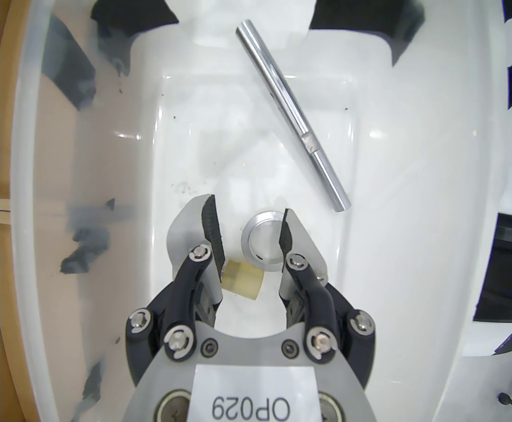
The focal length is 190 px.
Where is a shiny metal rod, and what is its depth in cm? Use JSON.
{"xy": [255, 47], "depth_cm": 13.5}
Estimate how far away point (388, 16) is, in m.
0.09
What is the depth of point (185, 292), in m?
0.07
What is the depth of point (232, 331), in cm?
17.5
